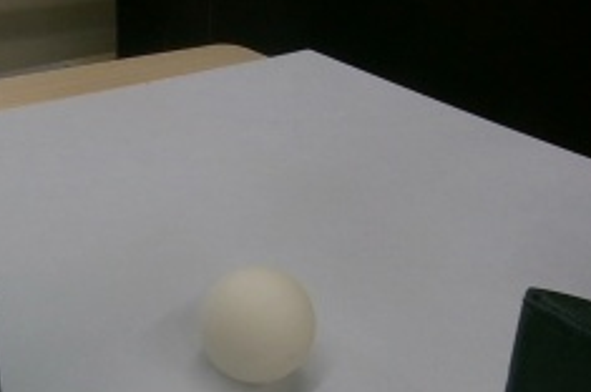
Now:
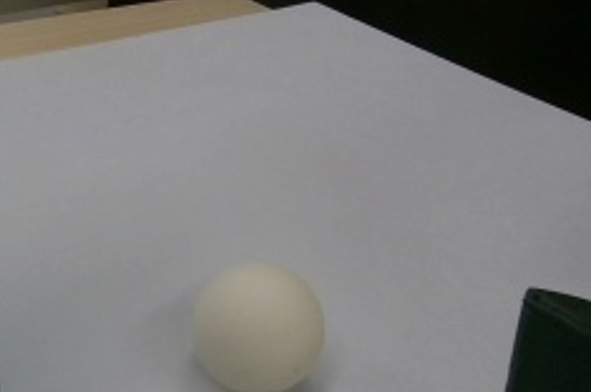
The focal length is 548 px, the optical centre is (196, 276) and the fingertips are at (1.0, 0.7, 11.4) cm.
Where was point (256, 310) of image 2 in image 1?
[254, 305]
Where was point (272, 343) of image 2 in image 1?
[271, 335]
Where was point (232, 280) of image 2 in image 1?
[233, 282]
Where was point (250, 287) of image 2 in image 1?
[249, 288]
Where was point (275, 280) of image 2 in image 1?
[273, 282]
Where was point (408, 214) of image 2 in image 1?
[397, 232]
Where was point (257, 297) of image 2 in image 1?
[257, 296]
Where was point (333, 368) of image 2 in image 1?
[328, 363]
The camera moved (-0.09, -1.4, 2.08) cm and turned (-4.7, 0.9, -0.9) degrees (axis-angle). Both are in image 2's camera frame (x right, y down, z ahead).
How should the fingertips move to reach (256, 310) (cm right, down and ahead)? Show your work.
Same point in image 1: (254, 305)
Lens distortion: small
Without the rotation = (254, 305) rotated by (4.7, -0.9, 0.9) degrees = (245, 261)
Shift in y = 261 - 310 = -49 px
Pixels from centre = 261 - 276 = -15 px
Depth = (focal length · move down - pixels from centre · move ahead) / shift = (548 · (-1.4) - (-15) · 2.08) / (-49) = (-767.2 - (-31.2)) / (-49) = -736 / (-49) = 15.0 cm
Right of the camera = (x - centre x) · depth / focal length = (256 - 196) · 15.0 / 548 = 1.6 cm
Down from the camera = (y - centre y) · depth / focal length = (310 - 276) · 15.0 / 548 = 0.9 cm
From the fingertips = (right, down, depth) - fingertips = (1.6, 0.9, 15.0) - (1.0, 0.7, 11.4) = (0.6, 0.2, 3.6) cm
Between the fingers? no
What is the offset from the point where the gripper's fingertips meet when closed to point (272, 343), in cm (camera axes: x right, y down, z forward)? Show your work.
Same point in image 1: (271, 335)
Lens distortion: small
Without the rotation = (271, 335) rotated by (4.7, -0.9, 0.9) degrees = (261, 291)
Shift in y = 291 - 343 = -52 px
Pixels from centre = 291 - 276 = 15 px
Depth = (focal length · move down - pixels from centre · move ahead) / shift = (548 · (-1.4) - 15 · 2.08) / (-52) = (-767.2 - 31.2) / (-52) = -798.4 / (-52) = 15.4 cm
Right of the camera = (x - centre x) · depth / focal length = (272 - 196) · 15.4 / 548 = 2.1 cm
Down from the camera = (y - centre y) · depth / focal length = (343 - 276) · 15.4 / 548 = 1.9 cm
From the fingertips = (right, down, depth) - fingertips = (2.1, 1.9, 15.4) - (1.0, 0.7, 11.4) = (1.1, 1.2, 4.0) cm
Between the fingers? no
